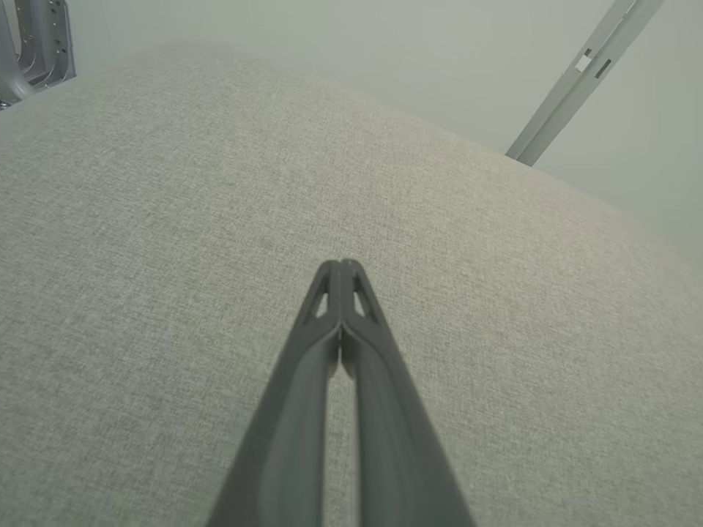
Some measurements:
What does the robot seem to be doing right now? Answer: It seems to be holding its closed gripper over an empty surface, with no clear task under way.
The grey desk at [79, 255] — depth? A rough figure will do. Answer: Measured from the camera, the grey desk at [79, 255] is 164 mm away.
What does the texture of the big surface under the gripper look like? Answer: It has a fine, speckled, fabric-like texture.
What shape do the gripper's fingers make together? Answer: They taper together into a narrow, pointed wedge.
